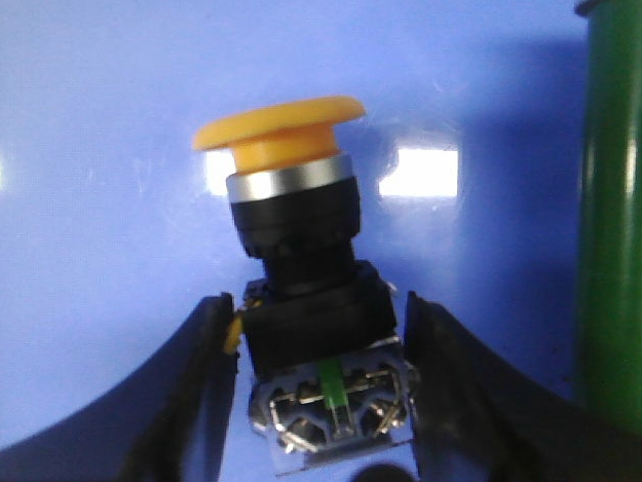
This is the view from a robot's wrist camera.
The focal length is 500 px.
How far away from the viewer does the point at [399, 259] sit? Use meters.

0.164 m, roughly.

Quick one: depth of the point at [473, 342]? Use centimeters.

The camera is 9.9 cm from the point at [473, 342].

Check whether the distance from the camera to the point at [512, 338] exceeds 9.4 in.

nope

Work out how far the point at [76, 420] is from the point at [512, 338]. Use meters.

Straight line: 0.132 m.

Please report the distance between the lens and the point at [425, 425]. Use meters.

About 0.111 m from the camera.

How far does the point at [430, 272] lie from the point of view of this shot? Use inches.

I'd say 6.4 in.

